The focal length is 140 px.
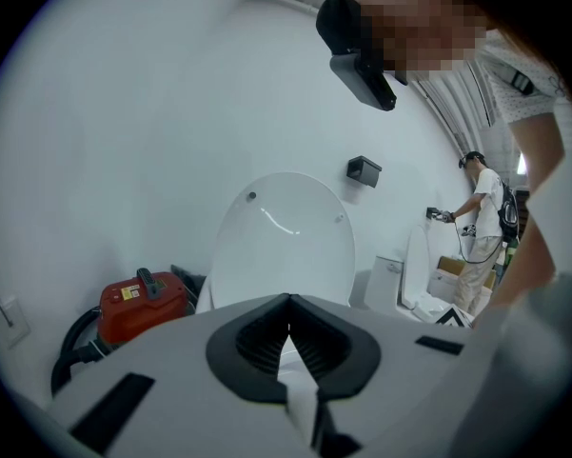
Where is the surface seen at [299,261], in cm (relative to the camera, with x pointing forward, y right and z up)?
(36.1, 3.4, -8.3)

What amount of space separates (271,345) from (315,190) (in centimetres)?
36.4

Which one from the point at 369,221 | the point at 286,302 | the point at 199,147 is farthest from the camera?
the point at 369,221

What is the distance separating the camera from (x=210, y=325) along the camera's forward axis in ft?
0.21

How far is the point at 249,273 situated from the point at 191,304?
0.29 metres

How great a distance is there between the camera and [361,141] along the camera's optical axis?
0.76 metres

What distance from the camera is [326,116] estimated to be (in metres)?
0.67

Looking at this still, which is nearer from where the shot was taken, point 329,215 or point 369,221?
point 329,215

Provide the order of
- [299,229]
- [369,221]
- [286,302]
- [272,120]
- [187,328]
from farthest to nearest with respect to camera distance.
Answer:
1. [369,221]
2. [272,120]
3. [299,229]
4. [286,302]
5. [187,328]

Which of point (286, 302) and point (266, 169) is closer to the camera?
point (286, 302)

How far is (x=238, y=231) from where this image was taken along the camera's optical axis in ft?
0.99

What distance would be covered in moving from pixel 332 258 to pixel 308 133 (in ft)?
2.10

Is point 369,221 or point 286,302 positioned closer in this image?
point 286,302

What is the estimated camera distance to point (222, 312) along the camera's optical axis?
78 mm

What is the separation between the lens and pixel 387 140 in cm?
82.7

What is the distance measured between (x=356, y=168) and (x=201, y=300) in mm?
865

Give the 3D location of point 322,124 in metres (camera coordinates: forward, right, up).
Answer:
(0.671, 0.199, 0.576)

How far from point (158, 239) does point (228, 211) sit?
0.52m

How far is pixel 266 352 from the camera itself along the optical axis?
3.09 inches

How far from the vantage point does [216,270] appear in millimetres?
272

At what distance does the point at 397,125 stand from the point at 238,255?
4.841ft

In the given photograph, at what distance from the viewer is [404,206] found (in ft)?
3.13

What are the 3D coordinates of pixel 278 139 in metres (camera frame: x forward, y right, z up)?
(0.623, -0.037, 0.431)
